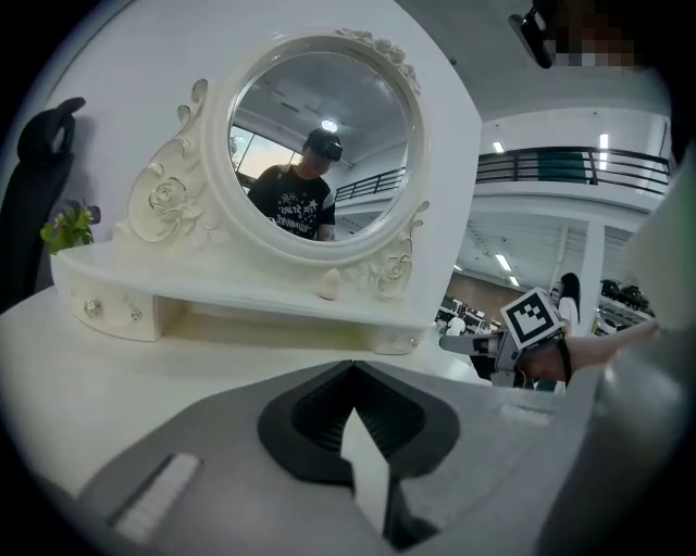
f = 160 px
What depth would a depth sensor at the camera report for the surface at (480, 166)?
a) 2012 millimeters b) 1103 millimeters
a) 2012 millimeters
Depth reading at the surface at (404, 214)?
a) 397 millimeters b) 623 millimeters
a) 397 millimeters
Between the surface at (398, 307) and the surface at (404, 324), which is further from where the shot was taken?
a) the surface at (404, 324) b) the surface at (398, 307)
b) the surface at (398, 307)
